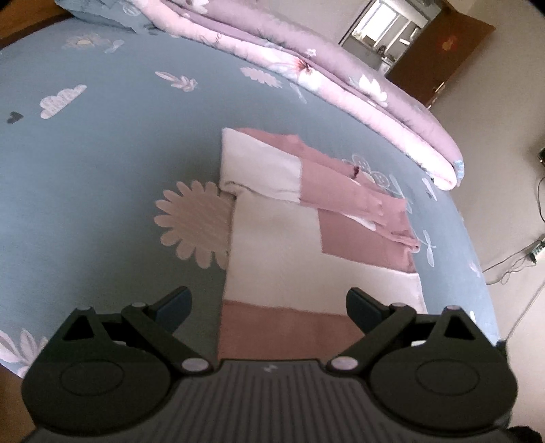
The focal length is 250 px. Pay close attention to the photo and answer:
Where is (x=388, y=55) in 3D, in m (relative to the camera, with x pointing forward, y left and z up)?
(3.500, -2.167, 3.258)

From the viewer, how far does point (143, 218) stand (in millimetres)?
290

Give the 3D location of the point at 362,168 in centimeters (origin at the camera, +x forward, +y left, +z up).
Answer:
(65.0, -25.0, 17.5)

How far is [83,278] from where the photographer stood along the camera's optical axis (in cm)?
21.9

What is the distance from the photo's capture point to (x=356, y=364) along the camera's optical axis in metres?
0.060

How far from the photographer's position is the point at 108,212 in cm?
27.0

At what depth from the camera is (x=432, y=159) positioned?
934 millimetres

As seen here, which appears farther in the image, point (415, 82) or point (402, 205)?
point (415, 82)

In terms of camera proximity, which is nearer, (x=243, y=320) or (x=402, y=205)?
(x=243, y=320)

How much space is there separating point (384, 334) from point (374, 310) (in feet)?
0.104

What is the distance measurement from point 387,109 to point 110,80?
36.29 inches

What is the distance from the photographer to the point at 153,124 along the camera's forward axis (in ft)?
1.250

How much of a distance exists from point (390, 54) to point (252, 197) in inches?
196.56

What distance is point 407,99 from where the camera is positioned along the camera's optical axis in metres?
0.831

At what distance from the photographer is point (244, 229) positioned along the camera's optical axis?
344mm

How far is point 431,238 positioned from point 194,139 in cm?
66.9

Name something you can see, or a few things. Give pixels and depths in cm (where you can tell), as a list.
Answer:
- folded lilac floral quilt (340, 78): 77.0 cm
- blue pillow (102, 13)
- blue flower-print bedsheet (102, 190): 27.8 cm
- brown door (439, 61): 176.2 cm
